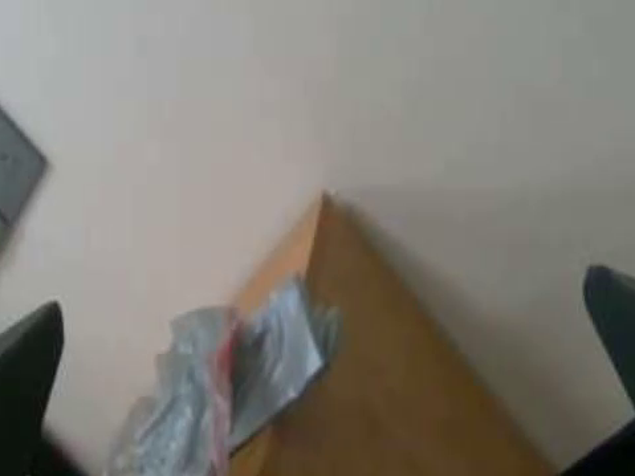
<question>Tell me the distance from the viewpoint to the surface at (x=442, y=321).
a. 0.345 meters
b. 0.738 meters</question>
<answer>b. 0.738 meters</answer>
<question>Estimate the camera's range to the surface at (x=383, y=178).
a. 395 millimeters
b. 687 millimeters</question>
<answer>b. 687 millimeters</answer>
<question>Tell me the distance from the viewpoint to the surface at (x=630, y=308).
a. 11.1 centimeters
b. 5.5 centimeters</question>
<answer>a. 11.1 centimeters</answer>
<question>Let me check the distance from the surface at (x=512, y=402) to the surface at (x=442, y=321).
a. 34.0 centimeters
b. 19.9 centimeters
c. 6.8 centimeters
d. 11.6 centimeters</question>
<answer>d. 11.6 centimeters</answer>
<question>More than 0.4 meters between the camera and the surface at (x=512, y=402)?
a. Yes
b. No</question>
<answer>a. Yes</answer>
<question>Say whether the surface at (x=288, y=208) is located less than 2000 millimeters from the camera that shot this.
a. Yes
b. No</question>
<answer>a. Yes</answer>
